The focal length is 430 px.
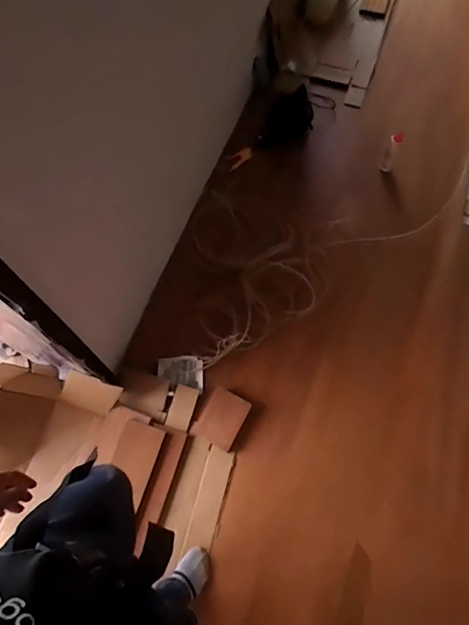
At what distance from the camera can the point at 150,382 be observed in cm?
156.9

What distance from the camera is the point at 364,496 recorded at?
1.44m

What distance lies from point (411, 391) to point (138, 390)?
983mm

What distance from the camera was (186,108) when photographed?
0.91 m

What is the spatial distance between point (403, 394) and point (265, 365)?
503 mm

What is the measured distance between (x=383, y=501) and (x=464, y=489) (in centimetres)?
26.7

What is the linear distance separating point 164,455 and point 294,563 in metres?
0.55

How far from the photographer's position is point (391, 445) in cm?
147.0

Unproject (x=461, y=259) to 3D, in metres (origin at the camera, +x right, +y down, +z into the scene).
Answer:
(0.994, -0.233, 1.876)

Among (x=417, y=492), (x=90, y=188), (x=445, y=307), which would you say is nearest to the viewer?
(x=90, y=188)

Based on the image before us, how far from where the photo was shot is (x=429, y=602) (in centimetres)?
128.0

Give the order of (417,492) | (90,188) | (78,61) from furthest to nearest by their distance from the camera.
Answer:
(417,492) > (90,188) > (78,61)

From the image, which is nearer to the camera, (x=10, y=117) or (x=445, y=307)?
(x=10, y=117)

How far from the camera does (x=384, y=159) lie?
2.06m

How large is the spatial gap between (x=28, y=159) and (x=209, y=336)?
964mm

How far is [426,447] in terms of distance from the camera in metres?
1.46

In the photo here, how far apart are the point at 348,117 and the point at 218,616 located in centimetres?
225.0

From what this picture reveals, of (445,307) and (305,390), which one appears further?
(445,307)

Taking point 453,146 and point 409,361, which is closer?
point 409,361

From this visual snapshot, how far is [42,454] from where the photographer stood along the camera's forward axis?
1410 millimetres

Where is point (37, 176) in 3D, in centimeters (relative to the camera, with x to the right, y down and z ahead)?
(-37.9, -26.2, 82.3)

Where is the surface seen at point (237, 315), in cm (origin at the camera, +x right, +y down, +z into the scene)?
(1.3, 1.3, 162.5)

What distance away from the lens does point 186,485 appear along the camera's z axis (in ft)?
4.74
